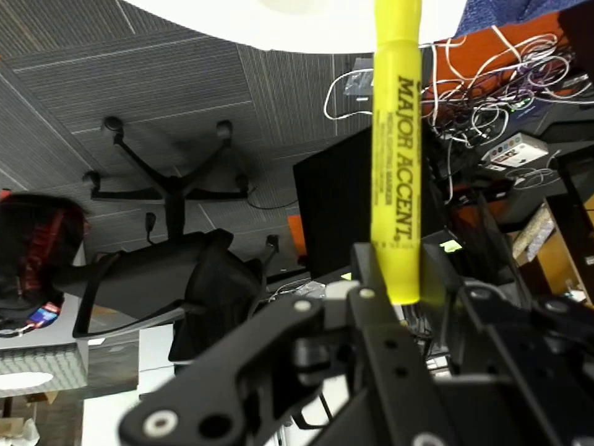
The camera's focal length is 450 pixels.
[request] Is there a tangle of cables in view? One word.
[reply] Yes
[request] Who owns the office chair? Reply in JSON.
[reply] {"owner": null, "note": "can't tell from the photo"}
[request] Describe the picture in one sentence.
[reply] A black gripper holds a yellow Major Accent highlighter in a cluttered office with a black chair, a dark carpet and a tangle of cables.
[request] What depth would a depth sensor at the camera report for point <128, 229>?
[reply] Around 2.24 m.
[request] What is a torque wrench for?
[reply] It tightens bolts or nuts to a set torque.
